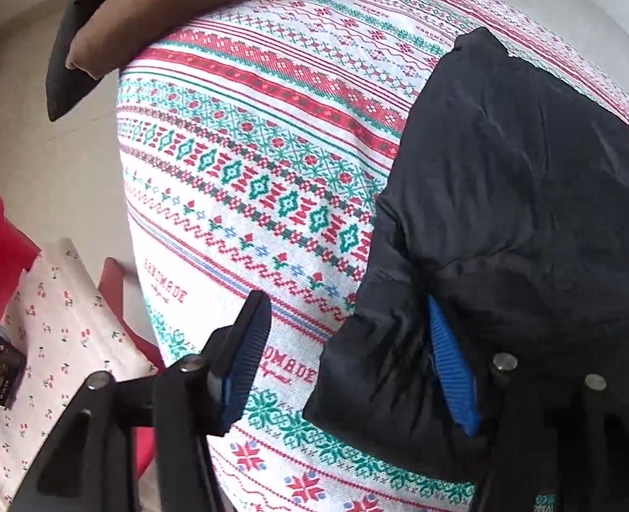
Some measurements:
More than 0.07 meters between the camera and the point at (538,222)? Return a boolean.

true

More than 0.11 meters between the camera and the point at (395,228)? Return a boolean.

true

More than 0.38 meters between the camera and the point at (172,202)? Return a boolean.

false

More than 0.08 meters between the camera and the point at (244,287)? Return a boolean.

true

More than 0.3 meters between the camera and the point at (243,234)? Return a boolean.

false

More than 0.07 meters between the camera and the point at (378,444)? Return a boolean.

true

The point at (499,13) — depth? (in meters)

about 0.317 meters

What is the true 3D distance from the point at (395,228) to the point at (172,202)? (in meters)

about 0.112 meters

